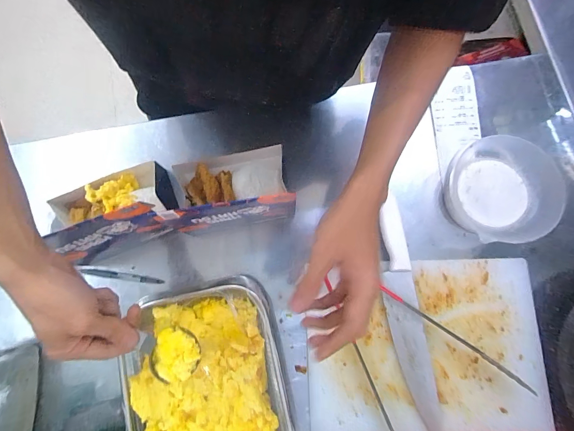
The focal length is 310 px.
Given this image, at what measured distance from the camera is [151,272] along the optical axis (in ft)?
2.299

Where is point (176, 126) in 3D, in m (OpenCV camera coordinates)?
(-0.200, -0.162, 0.542)

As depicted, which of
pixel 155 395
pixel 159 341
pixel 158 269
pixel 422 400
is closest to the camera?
pixel 159 341

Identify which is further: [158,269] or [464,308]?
[158,269]

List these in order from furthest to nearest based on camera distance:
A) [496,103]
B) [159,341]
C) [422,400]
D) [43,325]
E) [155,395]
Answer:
[496,103] → [422,400] → [155,395] → [159,341] → [43,325]

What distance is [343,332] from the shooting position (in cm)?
27.9

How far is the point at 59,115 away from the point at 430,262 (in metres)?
0.665

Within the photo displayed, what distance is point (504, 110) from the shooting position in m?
1.059

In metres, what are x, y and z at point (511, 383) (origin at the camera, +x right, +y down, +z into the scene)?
(0.331, 0.247, 0.470)

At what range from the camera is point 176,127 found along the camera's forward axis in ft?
1.775

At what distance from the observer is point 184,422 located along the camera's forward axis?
1.411ft

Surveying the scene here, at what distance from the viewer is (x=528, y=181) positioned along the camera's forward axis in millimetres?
490

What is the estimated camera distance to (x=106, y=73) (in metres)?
0.534

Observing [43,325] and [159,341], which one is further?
[159,341]

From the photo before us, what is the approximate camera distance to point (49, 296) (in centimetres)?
27.9

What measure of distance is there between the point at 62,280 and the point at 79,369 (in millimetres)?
372

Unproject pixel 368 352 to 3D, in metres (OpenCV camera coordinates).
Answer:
(0.122, 0.205, 0.471)

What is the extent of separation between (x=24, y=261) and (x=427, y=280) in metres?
0.515

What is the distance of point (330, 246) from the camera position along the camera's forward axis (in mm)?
291

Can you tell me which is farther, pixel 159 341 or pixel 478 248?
pixel 478 248

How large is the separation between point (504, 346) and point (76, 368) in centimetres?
71.6

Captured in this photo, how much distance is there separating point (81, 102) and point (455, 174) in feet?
2.115

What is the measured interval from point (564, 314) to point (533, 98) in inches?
30.36
